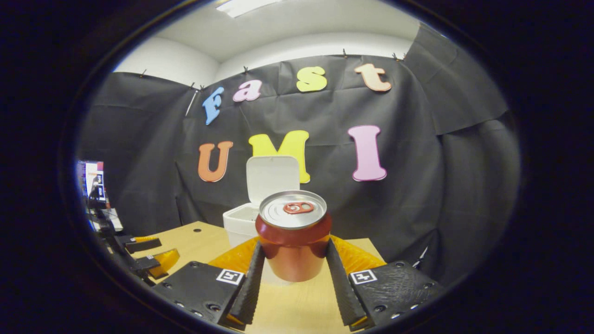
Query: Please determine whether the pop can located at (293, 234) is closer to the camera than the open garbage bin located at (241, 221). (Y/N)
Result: Y
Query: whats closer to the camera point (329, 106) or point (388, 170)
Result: point (388, 170)
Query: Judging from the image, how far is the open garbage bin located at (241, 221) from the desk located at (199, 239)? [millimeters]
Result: about 583 millimeters
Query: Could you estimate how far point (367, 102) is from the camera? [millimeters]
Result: about 654 millimeters
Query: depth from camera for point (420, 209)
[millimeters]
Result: about 562 millimeters
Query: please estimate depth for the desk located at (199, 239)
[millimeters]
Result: about 612 millimeters
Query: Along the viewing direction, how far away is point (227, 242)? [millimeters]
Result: about 643 millimeters
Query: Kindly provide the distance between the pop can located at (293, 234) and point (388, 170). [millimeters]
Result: about 681 millimeters
